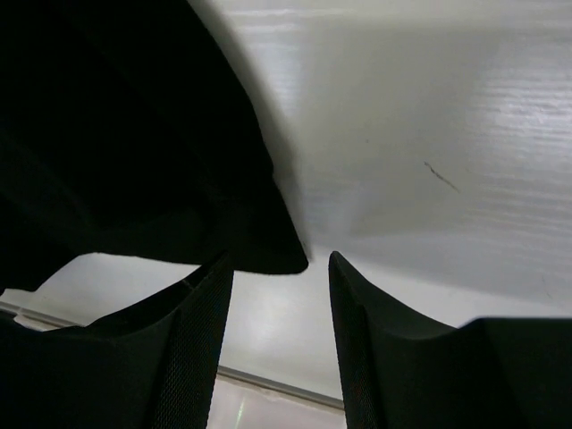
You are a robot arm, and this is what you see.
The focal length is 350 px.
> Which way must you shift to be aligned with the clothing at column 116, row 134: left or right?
Left
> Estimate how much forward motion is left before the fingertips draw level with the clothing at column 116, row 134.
~0.8 in
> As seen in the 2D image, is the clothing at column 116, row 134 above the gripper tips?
Yes
